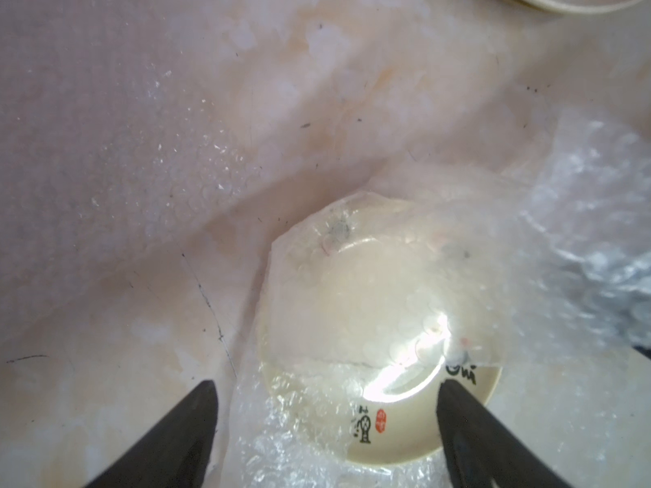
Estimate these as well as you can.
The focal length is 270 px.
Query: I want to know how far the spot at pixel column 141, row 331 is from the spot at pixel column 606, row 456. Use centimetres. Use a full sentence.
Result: The distance from the spot at pixel column 141, row 331 to the spot at pixel column 606, row 456 is 32.7 centimetres.
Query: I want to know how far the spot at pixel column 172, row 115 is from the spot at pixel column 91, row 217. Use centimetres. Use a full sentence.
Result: The distance from the spot at pixel column 172, row 115 to the spot at pixel column 91, row 217 is 7.6 centimetres.
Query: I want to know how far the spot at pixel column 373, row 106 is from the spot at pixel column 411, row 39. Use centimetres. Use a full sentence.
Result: The distance from the spot at pixel column 373, row 106 to the spot at pixel column 411, row 39 is 4.6 centimetres.
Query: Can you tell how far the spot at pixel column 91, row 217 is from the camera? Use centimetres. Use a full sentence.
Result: The range from the camera to the spot at pixel column 91, row 217 is 16.7 centimetres.
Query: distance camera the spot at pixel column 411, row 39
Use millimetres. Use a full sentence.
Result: The range from the camera to the spot at pixel column 411, row 39 is 170 millimetres.
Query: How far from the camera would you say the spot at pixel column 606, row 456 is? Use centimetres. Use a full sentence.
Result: The camera is separated from the spot at pixel column 606, row 456 by 19.4 centimetres.
